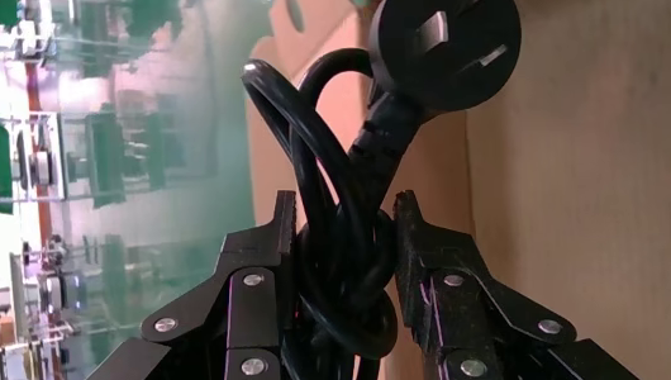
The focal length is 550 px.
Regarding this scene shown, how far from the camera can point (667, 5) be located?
20.3 cm

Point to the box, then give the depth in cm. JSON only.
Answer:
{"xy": [662, 214], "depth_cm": 21.0}

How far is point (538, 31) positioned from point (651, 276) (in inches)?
4.41

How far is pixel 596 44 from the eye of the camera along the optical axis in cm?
22.5

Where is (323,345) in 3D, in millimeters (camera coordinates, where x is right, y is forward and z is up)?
(-3, 150, -43)

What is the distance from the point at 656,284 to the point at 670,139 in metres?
0.055

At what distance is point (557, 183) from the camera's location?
24.4cm

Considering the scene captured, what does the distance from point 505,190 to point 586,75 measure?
64 mm

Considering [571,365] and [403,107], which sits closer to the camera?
[571,365]

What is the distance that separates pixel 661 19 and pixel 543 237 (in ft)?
0.324

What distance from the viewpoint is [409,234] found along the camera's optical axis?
144mm

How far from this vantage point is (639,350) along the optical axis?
8.70 inches

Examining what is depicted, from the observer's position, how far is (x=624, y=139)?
22.0 centimetres

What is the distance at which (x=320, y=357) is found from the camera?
0.493ft

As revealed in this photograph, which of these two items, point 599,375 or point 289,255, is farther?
point 289,255

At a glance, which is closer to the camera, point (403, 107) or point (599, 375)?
point (599, 375)

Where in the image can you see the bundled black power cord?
(343,278)

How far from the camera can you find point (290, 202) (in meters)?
0.164

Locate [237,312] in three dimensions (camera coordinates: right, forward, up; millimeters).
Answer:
(-20, 109, -25)
